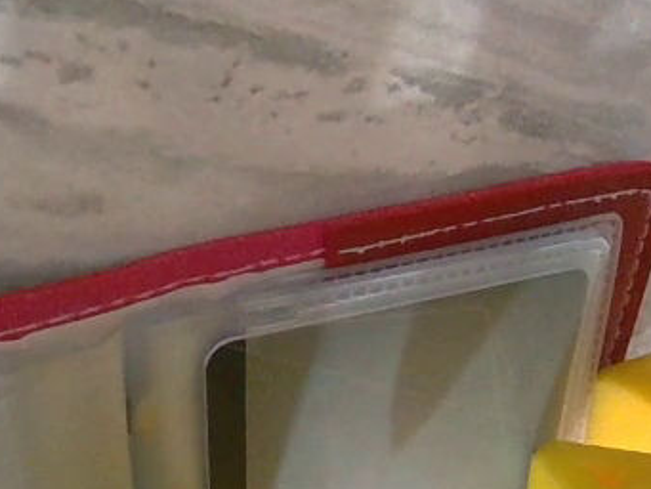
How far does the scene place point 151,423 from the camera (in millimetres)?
81

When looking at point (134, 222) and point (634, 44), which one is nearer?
point (134, 222)

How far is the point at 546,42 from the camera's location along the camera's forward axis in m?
0.10

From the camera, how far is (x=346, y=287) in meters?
0.09

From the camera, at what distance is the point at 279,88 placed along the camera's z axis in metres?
0.08

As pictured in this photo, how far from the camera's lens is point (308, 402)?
90 millimetres

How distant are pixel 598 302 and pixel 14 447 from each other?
0.269ft

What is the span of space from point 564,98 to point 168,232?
5.5 centimetres

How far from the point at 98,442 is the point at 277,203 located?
32 mm

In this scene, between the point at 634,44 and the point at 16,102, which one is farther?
the point at 634,44

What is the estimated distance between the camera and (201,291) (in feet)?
0.26

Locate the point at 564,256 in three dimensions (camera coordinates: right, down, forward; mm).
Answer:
(32, 2, 104)

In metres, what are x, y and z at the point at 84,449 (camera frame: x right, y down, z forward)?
(-0.026, 0.022, 0.077)

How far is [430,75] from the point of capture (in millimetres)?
88

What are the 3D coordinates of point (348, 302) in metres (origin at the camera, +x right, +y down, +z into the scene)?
(0.003, 0.007, 0.089)

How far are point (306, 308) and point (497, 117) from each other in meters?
0.03

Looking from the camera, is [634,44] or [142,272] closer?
[142,272]

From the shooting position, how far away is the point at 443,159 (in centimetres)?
9.3

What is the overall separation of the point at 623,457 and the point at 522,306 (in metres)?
0.02

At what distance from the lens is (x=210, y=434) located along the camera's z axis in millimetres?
85

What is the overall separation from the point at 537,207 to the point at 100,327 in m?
0.06
